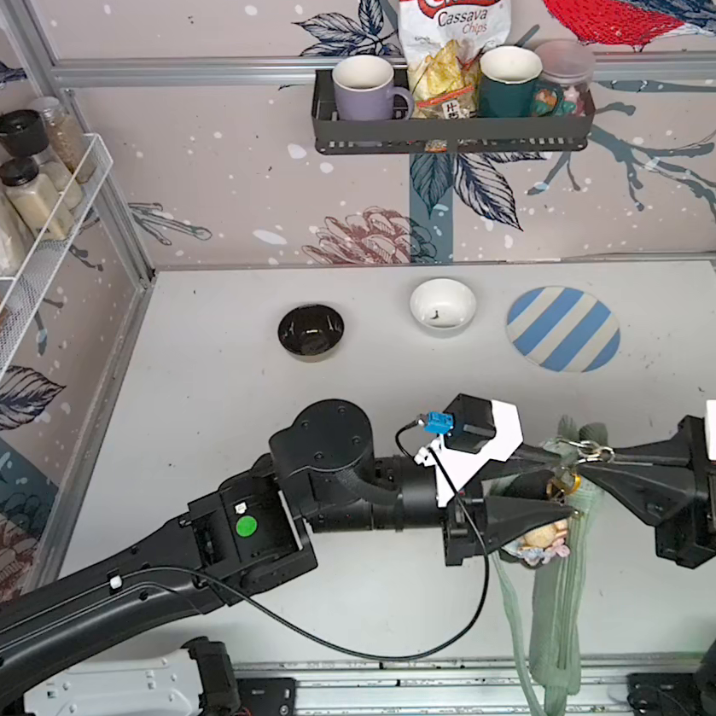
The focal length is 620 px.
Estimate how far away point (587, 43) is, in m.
0.964
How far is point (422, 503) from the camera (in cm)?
47.2
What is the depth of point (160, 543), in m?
0.452
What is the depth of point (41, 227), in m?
0.776
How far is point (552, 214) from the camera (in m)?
1.230
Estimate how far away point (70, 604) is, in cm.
42.2
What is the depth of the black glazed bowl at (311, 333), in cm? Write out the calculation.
Opposite edges: (277, 333), (345, 333)
True span ≈ 11.5 cm
Span in pixels = 345 − 277 = 68 px
Distance = focal length × true span ÷ span in pixels = 620 × 11.5 ÷ 68 = 104.9 cm
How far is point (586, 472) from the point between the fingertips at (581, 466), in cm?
0.6
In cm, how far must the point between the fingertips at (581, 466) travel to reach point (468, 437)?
12.6
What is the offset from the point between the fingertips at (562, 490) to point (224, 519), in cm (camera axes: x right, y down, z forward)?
-26.2, 0.9, -4.5
